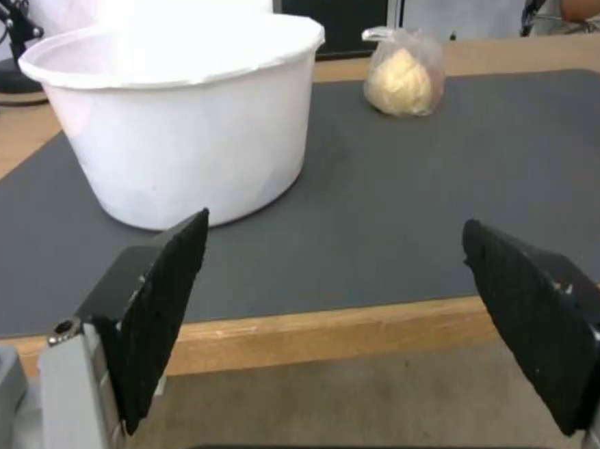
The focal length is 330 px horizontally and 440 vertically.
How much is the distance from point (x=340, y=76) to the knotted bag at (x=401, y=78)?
17.6 centimeters.
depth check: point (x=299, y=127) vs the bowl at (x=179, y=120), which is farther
Point (x=299, y=127).
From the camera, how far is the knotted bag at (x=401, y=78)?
38.2 centimeters.
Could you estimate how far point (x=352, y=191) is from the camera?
28.7 centimeters.
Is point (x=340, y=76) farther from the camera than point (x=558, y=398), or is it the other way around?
Point (x=340, y=76).
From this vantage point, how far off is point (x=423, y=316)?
19.7 centimeters.
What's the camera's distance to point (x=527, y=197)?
27.6 centimeters.
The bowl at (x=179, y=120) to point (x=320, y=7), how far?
47.5 centimeters.
